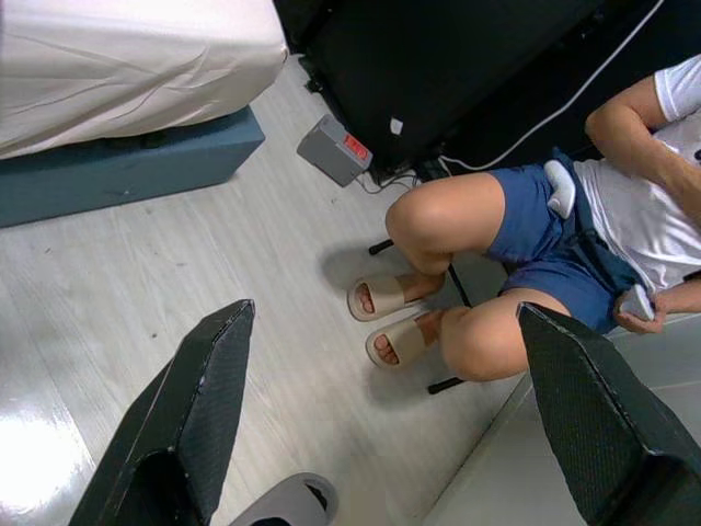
the depth at the spot at x=401, y=378? A rough figure will do.
112 centimetres

what's the gap in depth from the spot at x=34, y=500 to the spot at x=459, y=180
A rough figure will do.
20 centimetres

Camera-to-spot at x=76, y=375 range? A rough figure will do.
71 centimetres

